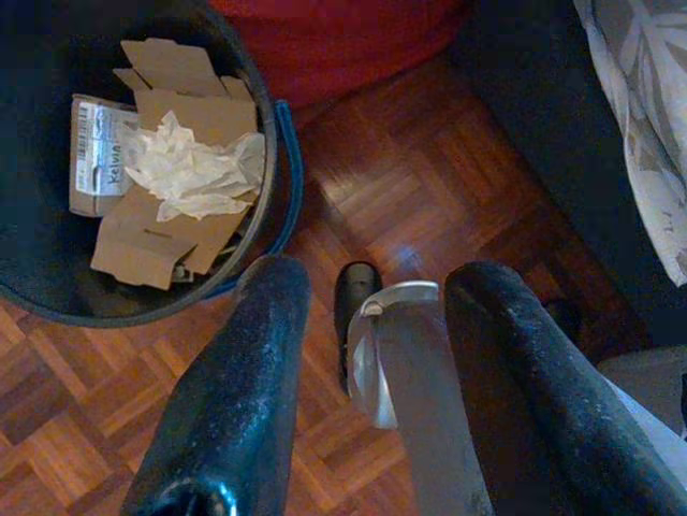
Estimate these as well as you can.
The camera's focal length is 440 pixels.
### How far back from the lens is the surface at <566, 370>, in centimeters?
6.3 cm.

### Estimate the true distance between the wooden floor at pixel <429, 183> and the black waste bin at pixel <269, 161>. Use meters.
0.321 m.

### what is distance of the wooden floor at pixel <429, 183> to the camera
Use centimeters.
61.7 cm.

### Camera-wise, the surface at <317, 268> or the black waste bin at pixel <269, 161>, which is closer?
The black waste bin at pixel <269, 161>.

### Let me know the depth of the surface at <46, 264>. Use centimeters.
40.6 cm.

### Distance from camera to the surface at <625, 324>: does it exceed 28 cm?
Yep.

